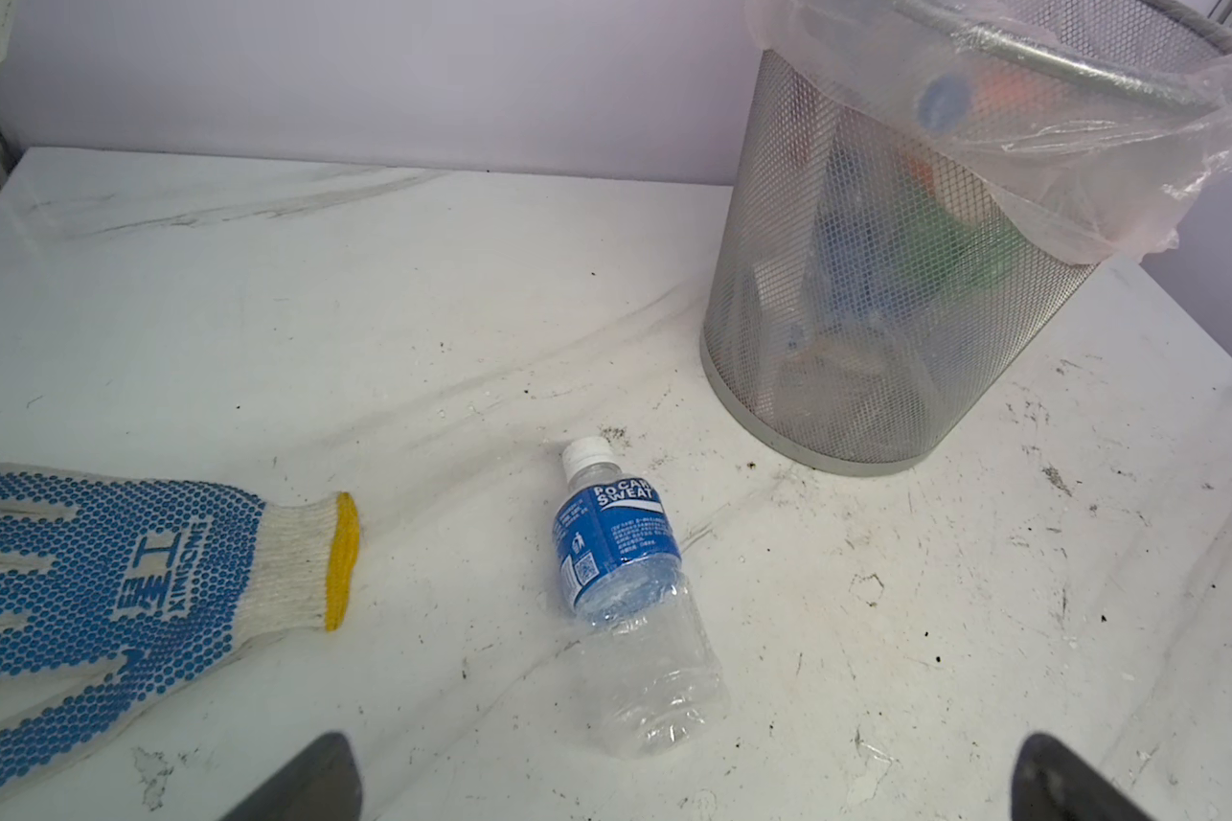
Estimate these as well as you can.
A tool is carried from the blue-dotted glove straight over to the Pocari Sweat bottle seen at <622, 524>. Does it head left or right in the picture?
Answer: right
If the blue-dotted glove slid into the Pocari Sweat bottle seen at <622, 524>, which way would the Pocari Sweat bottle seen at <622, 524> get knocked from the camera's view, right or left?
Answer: right
